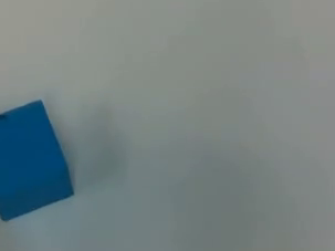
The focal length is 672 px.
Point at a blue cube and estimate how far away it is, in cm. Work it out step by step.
Position in the image: (19, 159)
Edges: (2, 112), (38, 207)
Apparent size = √((38 − 2)² + (207 − 112)²) = 102 px
Real size ≈ 6.5 cm
Depth = focal length × real size / apparent size = 672 × 6.5 / 102 = 42.8 cm
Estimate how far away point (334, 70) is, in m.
0.470
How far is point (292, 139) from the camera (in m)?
0.454
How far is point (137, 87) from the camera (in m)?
0.470
